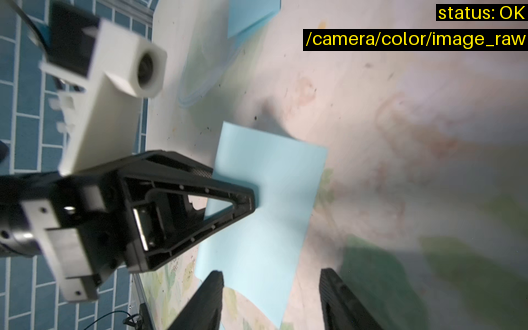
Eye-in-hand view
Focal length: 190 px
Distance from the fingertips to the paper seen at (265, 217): 1.8 in.
